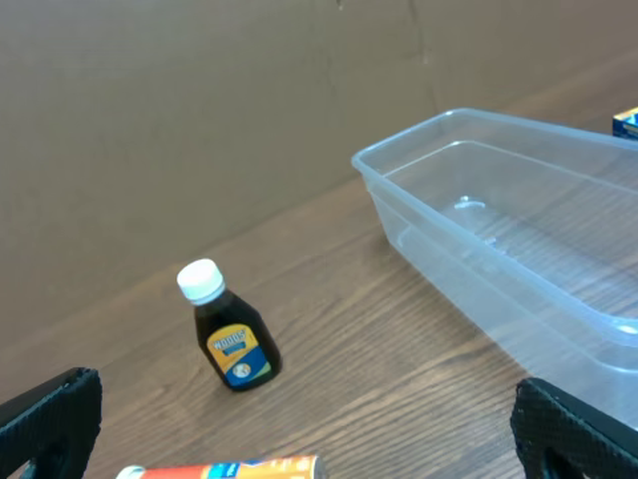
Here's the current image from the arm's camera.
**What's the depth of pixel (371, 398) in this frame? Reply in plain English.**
Pixel (371, 398) has a depth from the camera of 302 mm.

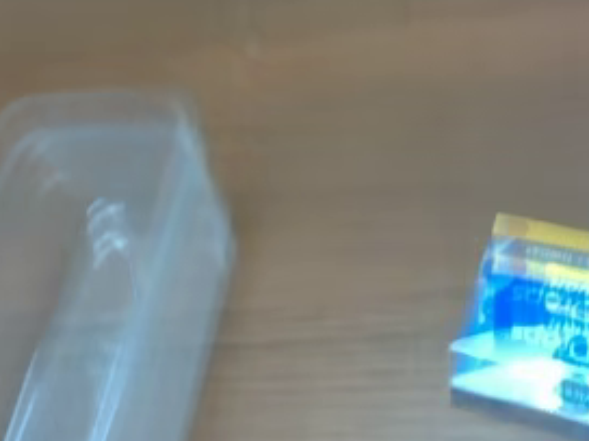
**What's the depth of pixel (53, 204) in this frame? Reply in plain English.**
Pixel (53, 204) has a depth from the camera of 456 mm.

